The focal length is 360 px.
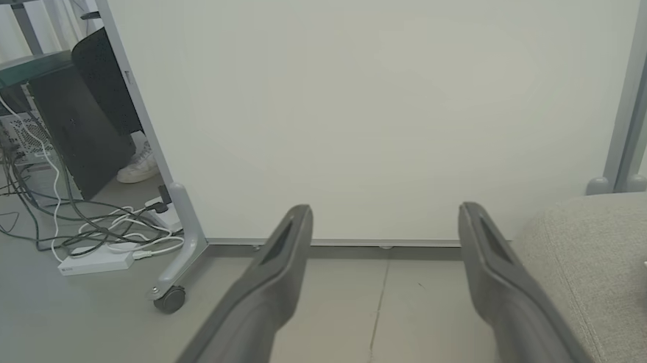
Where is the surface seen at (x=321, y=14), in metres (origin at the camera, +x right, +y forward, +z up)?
(-0.005, 0.639, 0.298)

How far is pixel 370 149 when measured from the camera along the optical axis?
753 mm

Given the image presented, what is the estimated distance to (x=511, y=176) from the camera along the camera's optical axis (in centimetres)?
70.4

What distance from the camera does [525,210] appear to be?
0.733m

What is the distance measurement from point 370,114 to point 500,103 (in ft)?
0.823

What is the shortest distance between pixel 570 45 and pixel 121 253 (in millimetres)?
1201

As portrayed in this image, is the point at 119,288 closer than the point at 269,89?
No

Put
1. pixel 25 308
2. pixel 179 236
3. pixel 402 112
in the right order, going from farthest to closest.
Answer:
pixel 179 236, pixel 25 308, pixel 402 112

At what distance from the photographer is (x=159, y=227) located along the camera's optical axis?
47.91 inches

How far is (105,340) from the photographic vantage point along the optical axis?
2.789ft

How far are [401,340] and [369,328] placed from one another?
6.9 cm

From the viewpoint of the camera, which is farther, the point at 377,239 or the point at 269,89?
the point at 377,239

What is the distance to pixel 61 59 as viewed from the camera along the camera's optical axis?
141.5cm

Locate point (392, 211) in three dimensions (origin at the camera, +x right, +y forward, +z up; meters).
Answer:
(0.156, 0.818, -0.069)

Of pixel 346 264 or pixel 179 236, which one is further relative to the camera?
pixel 179 236

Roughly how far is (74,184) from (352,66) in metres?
1.260

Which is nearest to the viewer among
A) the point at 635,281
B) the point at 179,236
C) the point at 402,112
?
the point at 635,281

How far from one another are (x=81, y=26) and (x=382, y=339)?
1974 millimetres

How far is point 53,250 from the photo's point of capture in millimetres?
1196

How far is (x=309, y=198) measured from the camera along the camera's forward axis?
851 mm

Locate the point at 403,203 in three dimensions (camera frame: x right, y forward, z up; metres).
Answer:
(0.178, 0.799, -0.050)

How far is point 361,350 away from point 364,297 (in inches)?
5.12

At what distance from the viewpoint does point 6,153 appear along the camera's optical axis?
4.616ft
